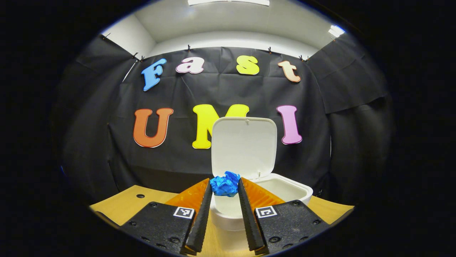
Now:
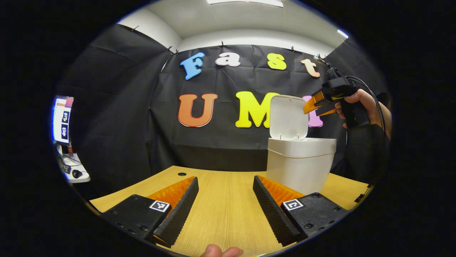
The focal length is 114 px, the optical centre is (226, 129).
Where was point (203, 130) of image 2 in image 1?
[157, 151]
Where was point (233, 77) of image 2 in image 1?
[192, 87]
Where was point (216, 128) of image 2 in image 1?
[172, 149]
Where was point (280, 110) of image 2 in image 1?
[229, 138]
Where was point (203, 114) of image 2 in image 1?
[157, 133]
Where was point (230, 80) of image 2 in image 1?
[189, 91]
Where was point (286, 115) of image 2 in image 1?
[239, 145]
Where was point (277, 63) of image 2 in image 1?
[248, 67]
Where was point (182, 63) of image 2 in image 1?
[143, 72]
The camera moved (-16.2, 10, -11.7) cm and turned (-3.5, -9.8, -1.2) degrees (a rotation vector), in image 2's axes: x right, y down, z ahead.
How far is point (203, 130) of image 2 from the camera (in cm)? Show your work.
Match in image 1: (157, 151)
Lens distortion: too large to triangulate
Depth by eye ≈ 81.2 cm
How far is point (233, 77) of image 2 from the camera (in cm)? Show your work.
Match in image 1: (192, 87)
Lens distortion: too large to triangulate
Depth by eye ≈ 86.3 cm
